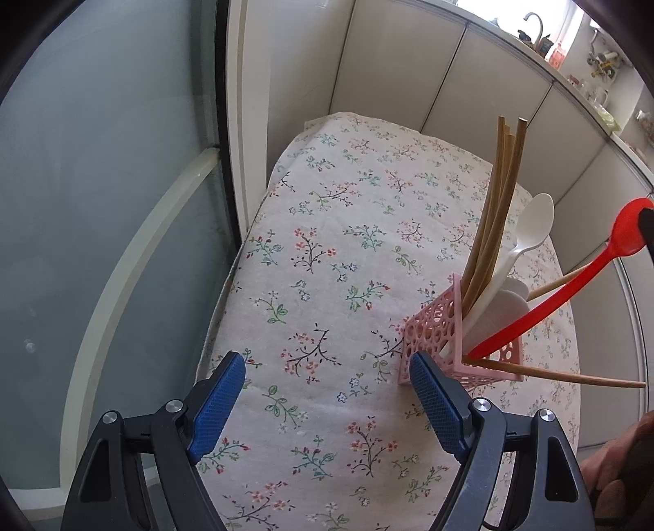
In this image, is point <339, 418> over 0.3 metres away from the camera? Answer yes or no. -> No.
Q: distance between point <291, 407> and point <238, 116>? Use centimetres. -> 24.8 centimetres.
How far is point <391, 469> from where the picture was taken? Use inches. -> 7.5 inches.
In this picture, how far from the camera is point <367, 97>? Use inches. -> 31.8 inches.
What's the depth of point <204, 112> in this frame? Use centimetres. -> 13.2 centimetres.
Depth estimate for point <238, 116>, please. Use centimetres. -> 15.3 centimetres.
